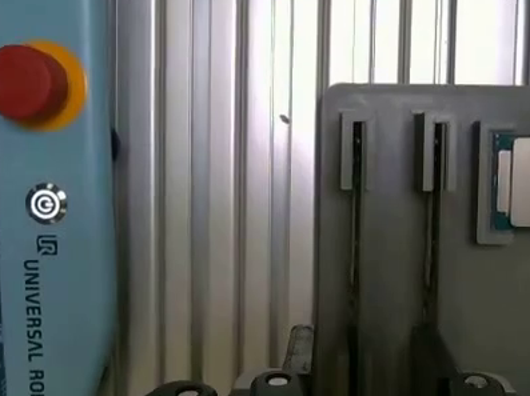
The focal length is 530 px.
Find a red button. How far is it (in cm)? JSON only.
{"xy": [23, 80], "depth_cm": 20.0}
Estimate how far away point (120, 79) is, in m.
0.26
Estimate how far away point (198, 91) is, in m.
0.27
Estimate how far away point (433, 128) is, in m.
0.23
